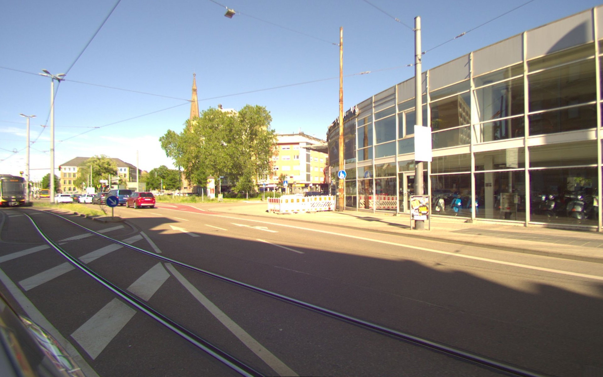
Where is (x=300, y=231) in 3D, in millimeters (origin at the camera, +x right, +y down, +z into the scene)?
(154, 1689, 12375)

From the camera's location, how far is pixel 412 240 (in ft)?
32.3

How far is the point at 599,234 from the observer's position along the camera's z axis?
30.2 feet

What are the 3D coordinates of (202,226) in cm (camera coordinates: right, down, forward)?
(-432, 176, 1439)

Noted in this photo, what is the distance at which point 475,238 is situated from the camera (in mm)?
9307

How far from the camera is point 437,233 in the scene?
10513 mm

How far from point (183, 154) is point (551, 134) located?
220ft

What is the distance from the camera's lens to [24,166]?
1958 inches

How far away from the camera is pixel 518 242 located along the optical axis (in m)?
8.45

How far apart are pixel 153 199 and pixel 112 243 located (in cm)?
2427

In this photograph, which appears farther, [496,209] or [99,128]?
[99,128]

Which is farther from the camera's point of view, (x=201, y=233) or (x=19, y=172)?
(x=19, y=172)

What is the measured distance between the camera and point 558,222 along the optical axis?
1084 centimetres

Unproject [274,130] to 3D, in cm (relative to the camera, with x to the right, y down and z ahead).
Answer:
(-446, -1099, 6227)

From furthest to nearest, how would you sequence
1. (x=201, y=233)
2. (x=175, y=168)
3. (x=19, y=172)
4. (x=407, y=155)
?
(x=175, y=168), (x=19, y=172), (x=407, y=155), (x=201, y=233)

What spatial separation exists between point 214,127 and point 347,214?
2205 inches

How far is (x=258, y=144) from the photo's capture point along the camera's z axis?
204 feet

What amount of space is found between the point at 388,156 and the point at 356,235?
8.44 metres

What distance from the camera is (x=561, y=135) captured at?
10.8 meters

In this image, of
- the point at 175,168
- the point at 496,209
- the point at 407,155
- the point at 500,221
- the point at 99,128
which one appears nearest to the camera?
the point at 500,221

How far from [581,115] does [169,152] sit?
75.1m

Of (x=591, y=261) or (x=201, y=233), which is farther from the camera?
(x=201, y=233)

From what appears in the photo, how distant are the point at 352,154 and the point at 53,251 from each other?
17569mm
